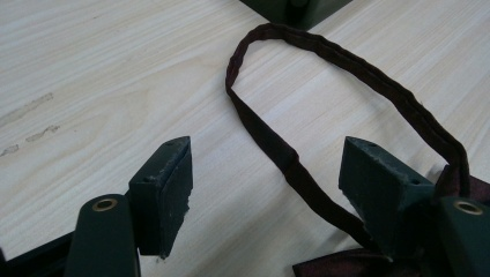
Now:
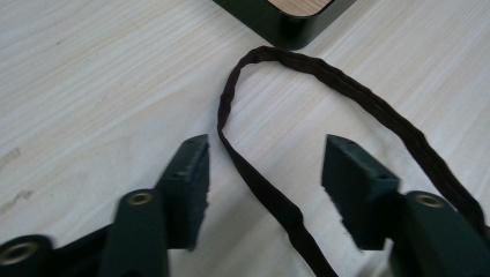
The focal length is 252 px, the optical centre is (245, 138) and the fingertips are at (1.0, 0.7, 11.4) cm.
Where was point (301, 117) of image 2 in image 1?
[301, 83]
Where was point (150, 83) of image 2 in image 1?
[170, 50]
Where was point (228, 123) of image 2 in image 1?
[236, 84]
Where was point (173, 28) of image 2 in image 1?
[194, 11]
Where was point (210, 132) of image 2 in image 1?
[220, 89]
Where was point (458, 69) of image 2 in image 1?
[449, 55]
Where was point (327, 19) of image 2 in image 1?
[328, 10]
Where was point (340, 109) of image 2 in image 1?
[337, 79]
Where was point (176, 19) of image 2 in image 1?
[196, 4]
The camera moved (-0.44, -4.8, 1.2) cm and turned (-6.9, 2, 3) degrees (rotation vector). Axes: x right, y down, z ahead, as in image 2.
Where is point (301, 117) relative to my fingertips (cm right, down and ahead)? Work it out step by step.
In image 1: (301, 83)
Lens distortion: small
Corrected for the turn = (301, 83) rotated by (6.9, -2, -3) degrees = (290, 48)
Parallax in y = 48 - 117 = -69 px
Pixels from centre = 48 - 138 = -90 px
Depth = (focal length * move down - pixels from centre * move ahead) / parallax = (252 * (-4.8) - (-90) * 1.2) / (-69) = (-1209.6 - (-108)) / (-69) = -1101.6 / (-69) = 16.0 cm
Right of the camera = (x - centre x) * depth / focal length = (301 - 245) * 16.0 / 252 = 3.6 cm
Down from the camera = (y - centre y) * depth / focal length = (117 - 138) * 16.0 / 252 = -1.3 cm
Offset = (right, down, depth) - fingertips = (3.6, -1.3, 16.0) - (1.0, 0.7, 11.4) = (2.6, -2.0, 4.6) cm
Between the fingers? no
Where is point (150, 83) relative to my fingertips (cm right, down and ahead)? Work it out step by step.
In image 1: (170, 50)
Lens distortion: small
Corrected for the turn = (170, 50) rotated by (6.9, -2, -3) degrees = (151, 18)
Parallax in y = 18 - 83 = -65 px
Pixels from centre = 18 - 138 = -120 px
Depth = (focal length * move down - pixels from centre * move ahead) / parallax = (252 * (-4.8) - (-120) * 1.2) / (-65) = (-1209.6 - (-144)) / (-65) = -1065.6 / (-65) = 16.4 cm
Right of the camera = (x - centre x) * depth / focal length = (150 - 245) * 16.4 / 252 = -6.2 cm
Down from the camera = (y - centre y) * depth / focal length = (83 - 138) * 16.4 / 252 = -3.6 cm
Offset = (right, down, depth) - fingertips = (-6.2, -3.6, 16.4) - (1.0, 0.7, 11.4) = (-7.2, -4.3, 5.0) cm
Between the fingers? no
